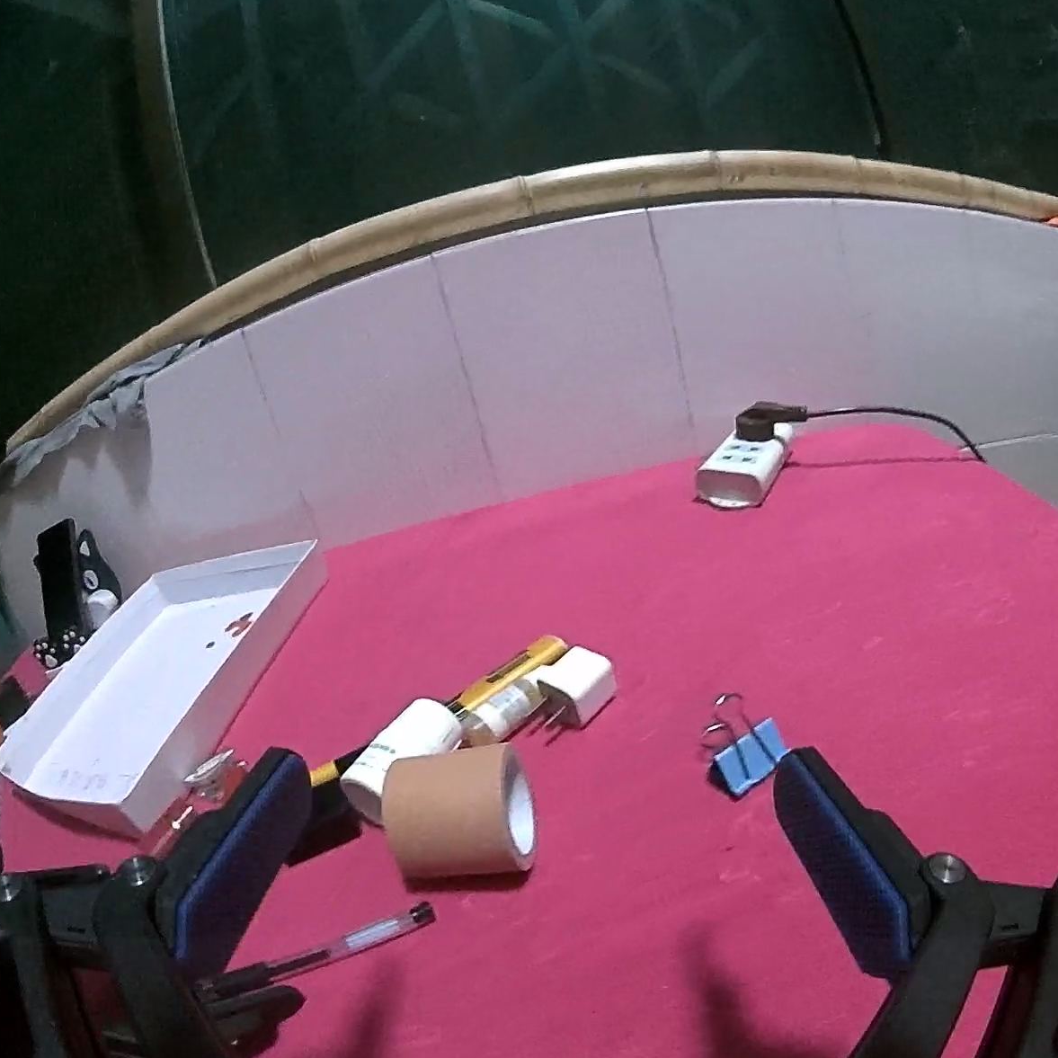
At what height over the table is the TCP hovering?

To bring its tips level with the table, the hand must descend 107 mm.

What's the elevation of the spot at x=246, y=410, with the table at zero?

Measured up from the table, the spot at x=246, y=410 is at 168 mm.

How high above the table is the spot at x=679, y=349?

The spot at x=679, y=349 is 105 mm above the table.

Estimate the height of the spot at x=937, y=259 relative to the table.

The spot at x=937, y=259 is 173 mm above the table.

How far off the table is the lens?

The lens's height over the table is 206 mm.

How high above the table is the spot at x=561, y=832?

The spot at x=561, y=832 is 0 mm above the table.

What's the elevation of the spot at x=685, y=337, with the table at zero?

Measured up from the table, the spot at x=685, y=337 is at 114 mm.

